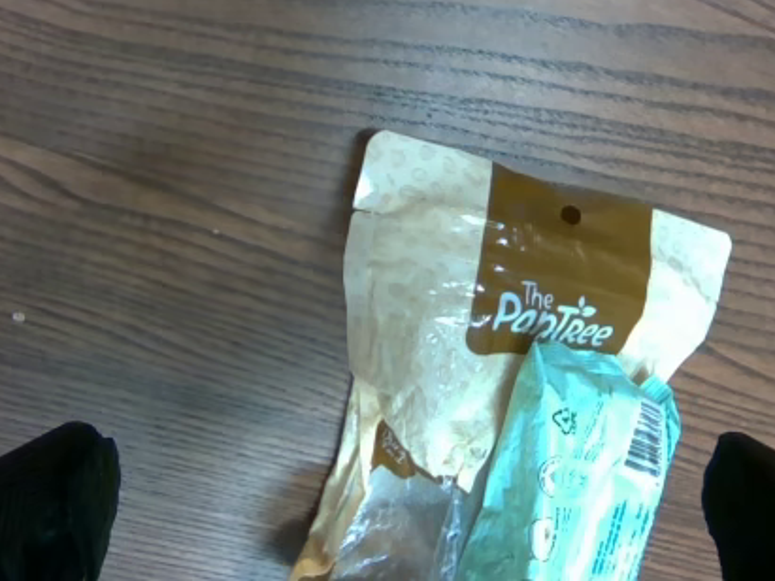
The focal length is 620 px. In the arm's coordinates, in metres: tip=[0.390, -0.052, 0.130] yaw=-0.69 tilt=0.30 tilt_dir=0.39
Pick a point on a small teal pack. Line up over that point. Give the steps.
Small teal pack: pixel (589, 436)
Spot straight below the gripper: (354, 284)
Error right in the picture ≈ 0.075 m
Error up in the picture ≈ -0.048 m
Picture right, in the arm's axes = (cos(yaw), sin(yaw)) = (cos(-0.69), sin(-0.69)) = (0.771, -0.637)
Picture up, in the arm's axes = (-sin(yaw), cos(yaw)) = (0.637, 0.771)
Move = error right × picture right + error up × picture up = 0.075 × (0.771, -0.637) + (-0.048) × (0.637, 0.771) = (0.027, -0.085) m
Target = tip + move = (0.390, -0.052) + (0.027, -0.085) = (0.417, -0.137) m
Distance to move = √(0.027² + (-0.085)²) = 0.089 m
Lined up before moving (within 0.02 m)? 0.089 ≥ 0.02, so no
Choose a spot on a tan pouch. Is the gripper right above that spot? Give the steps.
Tan pouch: pixel (502, 259)
Spot straight below the gripper: (354, 284)
Error right in the picture ≈ 0.048 m
Error up in the picture ≈ 0.009 m
Picture right, in the arm's axes = (cos(yaw), sin(yaw)) = (cos(-0.69), sin(-0.69)) = (0.771, -0.637)
Picture up, in the arm's axes = (-sin(yaw), cos(yaw)) = (0.637, 0.771)
Move = error right × picture right + error up × picture up = 0.048 × (0.771, -0.637) + 0.009 × (0.637, 0.771) = (0.043, -0.024) m
Target = tip + move = (0.390, -0.052) + (0.043, -0.024) = (0.433, -0.076) m
Distance to move = √(0.043² + (-0.024)²) = 0.049 m
Lined up (within 0.02 m)? 0.049 ≥ 0.02, so no
